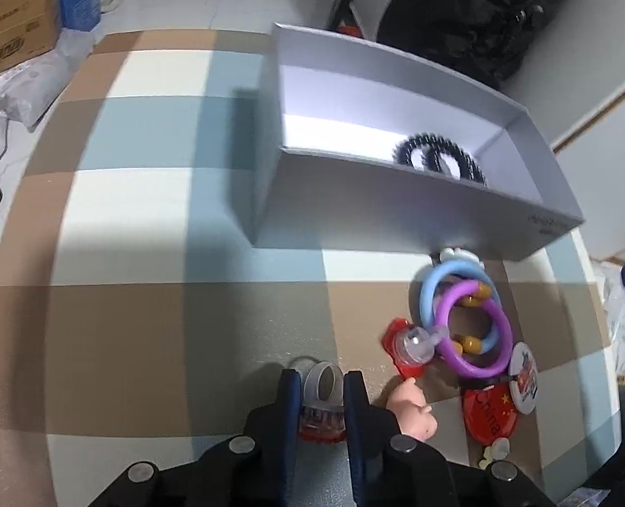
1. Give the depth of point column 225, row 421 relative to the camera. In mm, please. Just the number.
111
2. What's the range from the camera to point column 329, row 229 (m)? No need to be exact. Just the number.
0.14
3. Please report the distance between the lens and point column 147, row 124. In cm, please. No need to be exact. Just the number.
16
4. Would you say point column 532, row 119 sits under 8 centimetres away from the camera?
No.
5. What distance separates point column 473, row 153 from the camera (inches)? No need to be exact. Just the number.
9
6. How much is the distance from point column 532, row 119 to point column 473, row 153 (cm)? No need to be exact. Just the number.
6
